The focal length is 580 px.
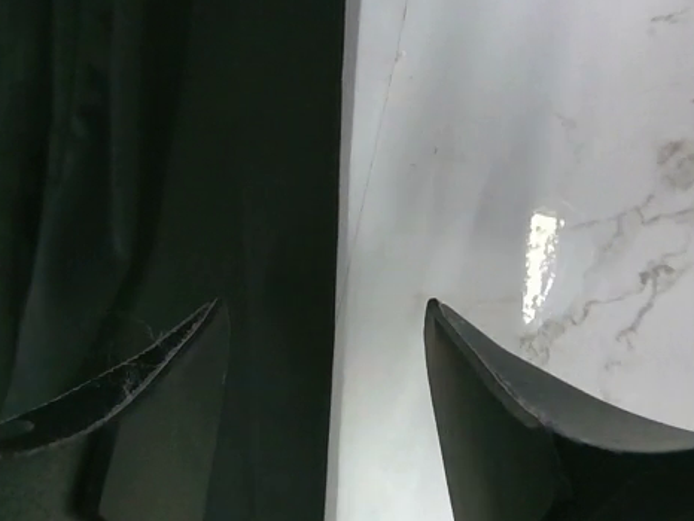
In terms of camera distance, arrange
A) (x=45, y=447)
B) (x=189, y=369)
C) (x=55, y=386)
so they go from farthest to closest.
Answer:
(x=55, y=386) > (x=189, y=369) > (x=45, y=447)

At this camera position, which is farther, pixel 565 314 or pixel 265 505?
pixel 265 505

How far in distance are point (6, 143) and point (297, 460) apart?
13.4 centimetres

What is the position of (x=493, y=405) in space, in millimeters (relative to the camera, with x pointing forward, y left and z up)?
(88, -22, -22)

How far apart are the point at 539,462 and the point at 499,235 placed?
104mm

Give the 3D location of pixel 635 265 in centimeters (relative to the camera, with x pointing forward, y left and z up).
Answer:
(16.2, -8.0, -0.1)

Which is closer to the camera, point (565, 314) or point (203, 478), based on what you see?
point (203, 478)

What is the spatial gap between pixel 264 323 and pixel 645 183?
4.50 inches

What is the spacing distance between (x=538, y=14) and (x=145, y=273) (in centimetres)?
13.5

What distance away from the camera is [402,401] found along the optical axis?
18.3 cm

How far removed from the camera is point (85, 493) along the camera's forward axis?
6.5 centimetres

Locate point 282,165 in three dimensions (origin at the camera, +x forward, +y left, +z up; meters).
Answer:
(0.165, 0.019, 0.027)

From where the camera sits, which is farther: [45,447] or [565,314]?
[565,314]

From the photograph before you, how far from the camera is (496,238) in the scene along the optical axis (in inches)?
6.57

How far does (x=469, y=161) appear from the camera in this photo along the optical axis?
0.164 metres

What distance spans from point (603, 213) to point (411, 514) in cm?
11.1

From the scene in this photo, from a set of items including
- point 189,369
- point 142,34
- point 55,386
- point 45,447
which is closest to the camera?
point 45,447

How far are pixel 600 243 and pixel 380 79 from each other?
0.077 meters

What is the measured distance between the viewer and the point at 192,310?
0.180 m

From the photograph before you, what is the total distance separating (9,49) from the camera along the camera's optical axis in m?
0.167

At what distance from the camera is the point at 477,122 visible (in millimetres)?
161

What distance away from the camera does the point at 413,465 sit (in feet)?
0.613

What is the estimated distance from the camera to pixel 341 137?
16.8 centimetres
